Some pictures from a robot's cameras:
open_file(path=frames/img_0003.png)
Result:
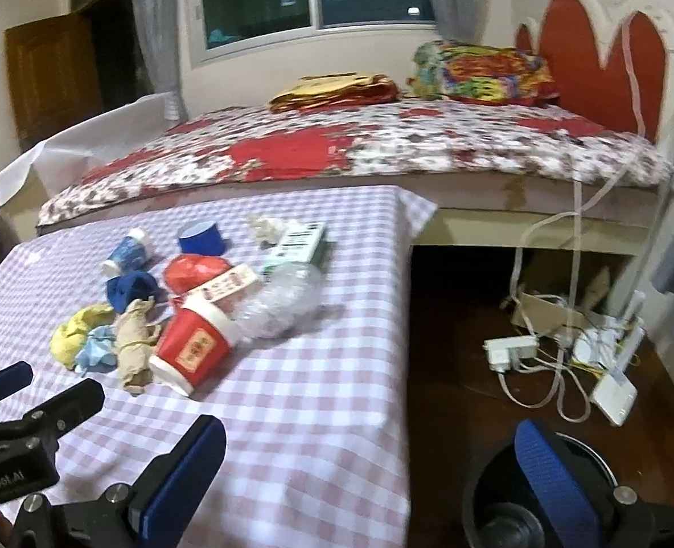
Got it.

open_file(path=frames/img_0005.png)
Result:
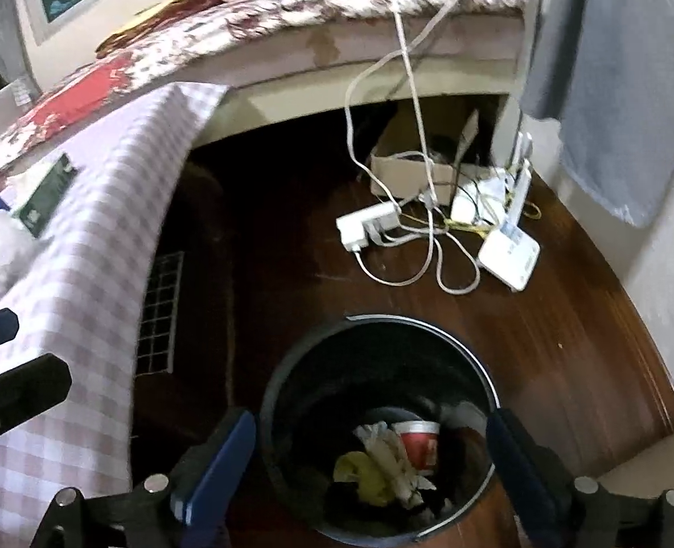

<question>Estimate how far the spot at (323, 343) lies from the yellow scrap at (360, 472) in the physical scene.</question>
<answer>0.225 meters</answer>
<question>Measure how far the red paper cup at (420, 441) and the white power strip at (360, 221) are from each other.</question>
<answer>0.460 meters</answer>
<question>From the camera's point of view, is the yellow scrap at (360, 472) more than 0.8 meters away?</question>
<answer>no</answer>
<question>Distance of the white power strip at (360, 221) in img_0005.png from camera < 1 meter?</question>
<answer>yes</answer>
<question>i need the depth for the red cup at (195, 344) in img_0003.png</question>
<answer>0.305 meters</answer>
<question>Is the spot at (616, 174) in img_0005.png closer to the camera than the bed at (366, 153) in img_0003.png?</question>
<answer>yes</answer>
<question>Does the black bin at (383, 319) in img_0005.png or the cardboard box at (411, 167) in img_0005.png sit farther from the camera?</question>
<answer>the cardboard box</answer>
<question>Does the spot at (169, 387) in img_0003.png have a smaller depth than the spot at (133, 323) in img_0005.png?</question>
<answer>no</answer>
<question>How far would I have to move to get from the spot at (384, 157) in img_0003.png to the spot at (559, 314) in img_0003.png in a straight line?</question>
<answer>0.604 meters</answer>
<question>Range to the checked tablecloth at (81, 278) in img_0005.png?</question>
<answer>0.226 meters</answer>
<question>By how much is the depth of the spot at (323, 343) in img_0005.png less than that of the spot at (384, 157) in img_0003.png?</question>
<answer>0.318 meters</answer>
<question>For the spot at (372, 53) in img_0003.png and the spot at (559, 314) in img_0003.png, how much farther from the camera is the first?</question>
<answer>1.102 meters</answer>
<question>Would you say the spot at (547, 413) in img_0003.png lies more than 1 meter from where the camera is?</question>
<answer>no</answer>
